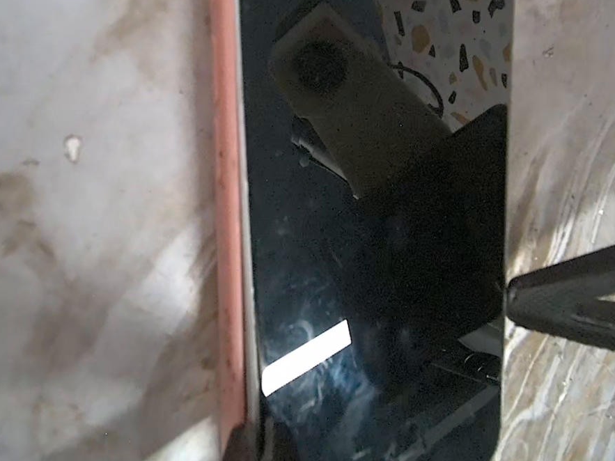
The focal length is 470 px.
<question>Would you say the spot at x=551, y=258 or the spot at x=345, y=187 is farther from the camera?</question>
<answer>The spot at x=551, y=258.</answer>
<question>Pick the farther one: the spot at x=605, y=432 or the black-screened phone located at x=366, y=196.</question>
<answer>The spot at x=605, y=432.</answer>
<question>Which is further off, the spot at x=447, y=437 or the salmon-pink phone case located at x=226, y=95?</question>
<answer>The spot at x=447, y=437.</answer>
<question>Say which is more distant from the camera: the spot at x=471, y=104 or the spot at x=78, y=427.</question>
<answer>The spot at x=471, y=104.</answer>
<question>Depth of the spot at x=294, y=244 from the viewer?</question>
<answer>3.9 inches.</answer>
<question>I'd like to know the distance between the salmon-pink phone case located at x=226, y=95 and the spot at x=447, y=437.</question>
<answer>3.9 inches.</answer>
